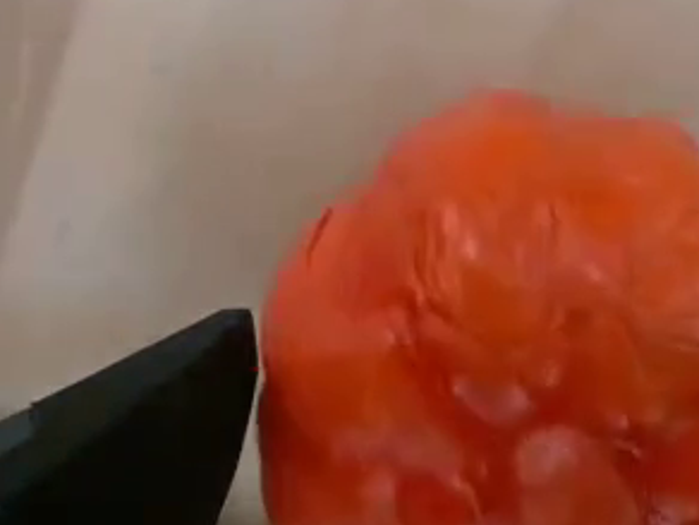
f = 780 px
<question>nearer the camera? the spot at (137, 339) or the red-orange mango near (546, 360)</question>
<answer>The red-orange mango near (546, 360)</answer>
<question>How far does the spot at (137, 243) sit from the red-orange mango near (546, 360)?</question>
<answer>Approximately 3.0 in</answer>
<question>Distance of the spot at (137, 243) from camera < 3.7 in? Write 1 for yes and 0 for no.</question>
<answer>0</answer>
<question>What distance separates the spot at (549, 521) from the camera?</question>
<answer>Approximately 3.4 in</answer>
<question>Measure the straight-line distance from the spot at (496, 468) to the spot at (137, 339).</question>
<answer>Approximately 2.9 in</answer>
